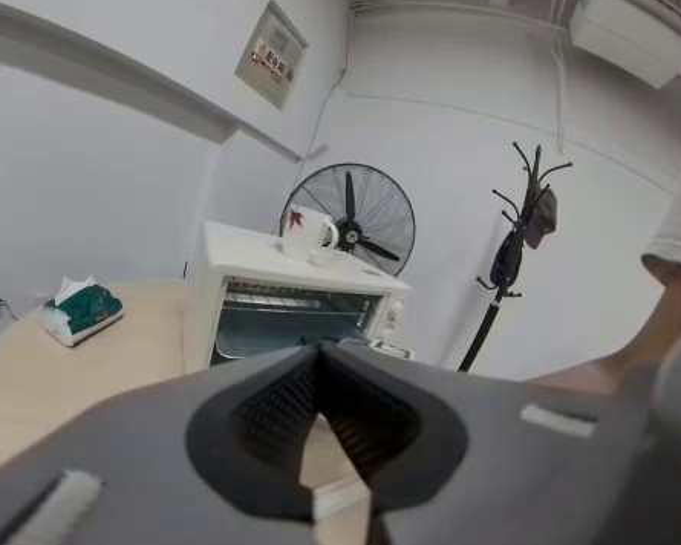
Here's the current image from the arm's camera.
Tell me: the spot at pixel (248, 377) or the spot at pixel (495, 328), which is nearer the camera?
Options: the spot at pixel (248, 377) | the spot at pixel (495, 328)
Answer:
the spot at pixel (248, 377)
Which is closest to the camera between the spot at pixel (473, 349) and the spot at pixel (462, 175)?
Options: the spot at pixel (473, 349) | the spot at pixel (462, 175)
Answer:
the spot at pixel (473, 349)
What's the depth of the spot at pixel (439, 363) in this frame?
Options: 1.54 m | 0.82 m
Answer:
1.54 m
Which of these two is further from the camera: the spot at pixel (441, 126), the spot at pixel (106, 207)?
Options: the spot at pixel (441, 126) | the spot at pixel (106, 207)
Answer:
the spot at pixel (441, 126)
